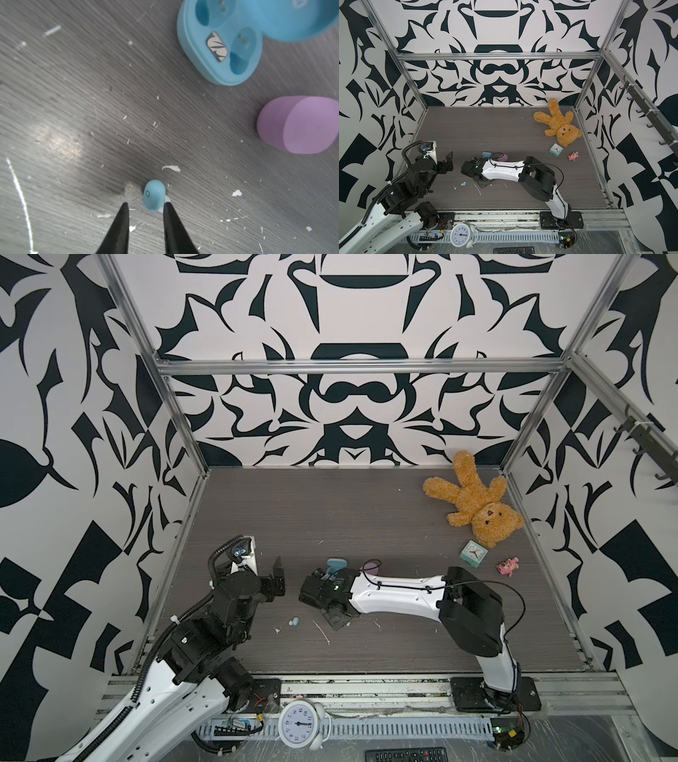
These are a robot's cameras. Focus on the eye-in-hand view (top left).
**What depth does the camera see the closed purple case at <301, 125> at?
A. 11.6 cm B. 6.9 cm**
A.

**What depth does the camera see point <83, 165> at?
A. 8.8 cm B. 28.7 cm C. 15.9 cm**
A.

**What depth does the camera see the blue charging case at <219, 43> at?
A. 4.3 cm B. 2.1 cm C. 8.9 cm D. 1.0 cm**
C.

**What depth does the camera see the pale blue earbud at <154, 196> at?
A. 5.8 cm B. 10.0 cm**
B.

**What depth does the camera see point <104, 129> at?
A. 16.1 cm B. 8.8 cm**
B.

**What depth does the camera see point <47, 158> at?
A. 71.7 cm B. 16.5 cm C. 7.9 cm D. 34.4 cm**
C.

